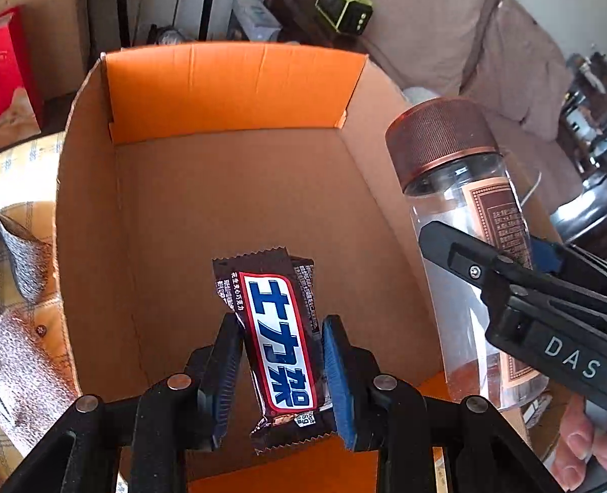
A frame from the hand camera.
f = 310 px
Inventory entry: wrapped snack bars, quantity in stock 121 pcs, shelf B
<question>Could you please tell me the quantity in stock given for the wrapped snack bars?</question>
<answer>121 pcs</answer>
<question>Does the brown candy bar at x=279, y=342 appear closer to the camera than the jar at x=459, y=201 in this picture?</question>
<answer>yes</answer>
<question>What depth would a depth sensor at the camera report for the open cardboard box at x=162, y=222? Roughly is fine. Tell me briefly.</question>
<answer>216 mm, roughly.</answer>
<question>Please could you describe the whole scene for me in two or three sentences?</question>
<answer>An open cardboard box with an orange flap sits in a cluttered room, next to a yellowish checked cloth. Over it, one black gripper holds a wrapped bar, and another gripper marked "DAS" holds a clear bottle with a brown lid. A sofa with brownish-grey cushions is visible in the background.</answer>
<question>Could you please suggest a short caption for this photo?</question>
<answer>Gripper holding a wrapped snack bar</answer>
<question>Next, the distance between the jar at x=459, y=201 and the open cardboard box at x=162, y=222. Roughly is fine. Tell me briefly.</question>
<answer>Straight line: 198 mm.</answer>
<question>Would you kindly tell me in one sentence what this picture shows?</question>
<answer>A black gripper holds a dark-wrapped bar with Chinese lettering over an open cardboard box, while a second gripper holds a clear bottle with a brown cap.</answer>
